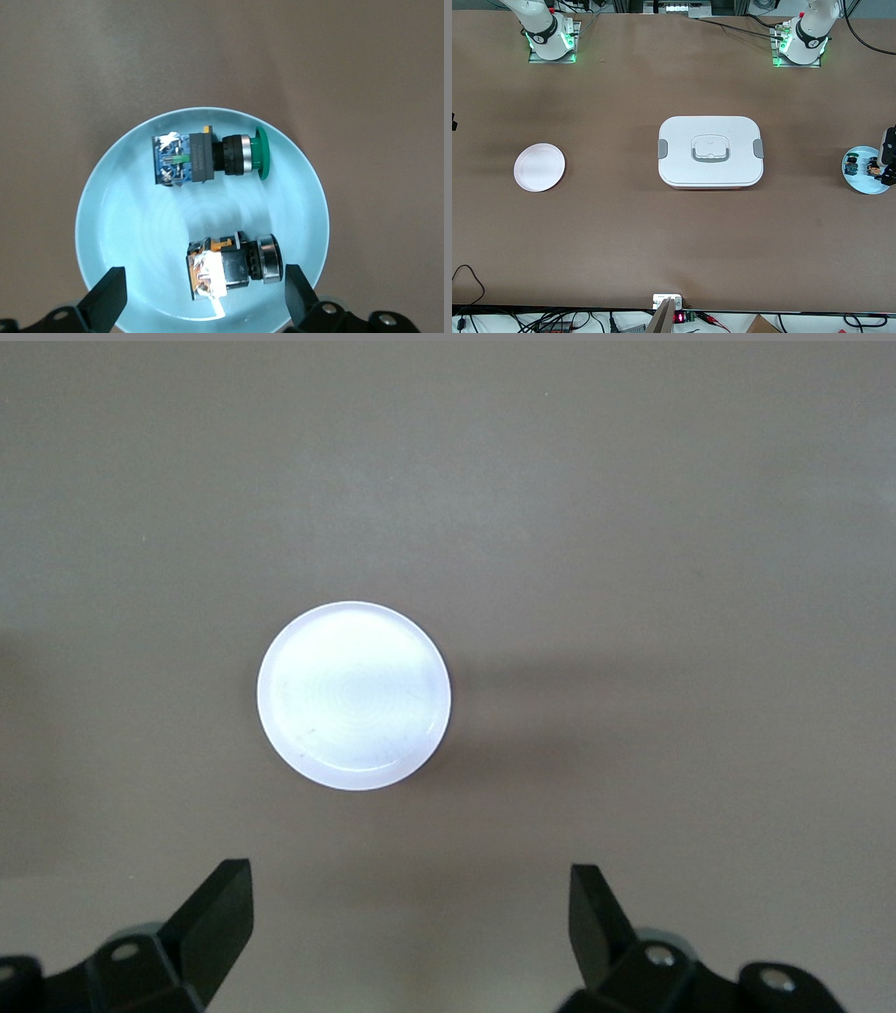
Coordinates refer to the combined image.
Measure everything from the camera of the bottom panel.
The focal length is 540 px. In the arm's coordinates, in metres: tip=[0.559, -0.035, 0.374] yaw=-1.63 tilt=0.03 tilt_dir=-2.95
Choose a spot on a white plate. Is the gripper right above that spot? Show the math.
White plate: pixel (356, 696)
Spot straight below the gripper: (433, 686)
Error right in the image ≈ -0.076 m
Error up in the image ≈ -0.012 m
Image right, in the arm's axes = (cos(yaw), sin(yaw)) = (cos(-1.63), sin(-1.63)) = (-0.059, -0.998)
Image up, in the arm's axes = (-sin(yaw), cos(yaw)) = (0.998, -0.059)
Move = error right × image right + error up × image up = -0.076 × (-0.059, -0.998) + (-0.012) × (0.998, -0.059) = (-0.007, 0.077) m
Goal = tip + move = (0.559, -0.035) + (-0.007, 0.077) = (0.552, 0.042) m
Length of the move = √((-0.007)² + 0.077²) = 0.077 m
Lined up (within 0.02 m)? 0.077 ≥ 0.02, so no
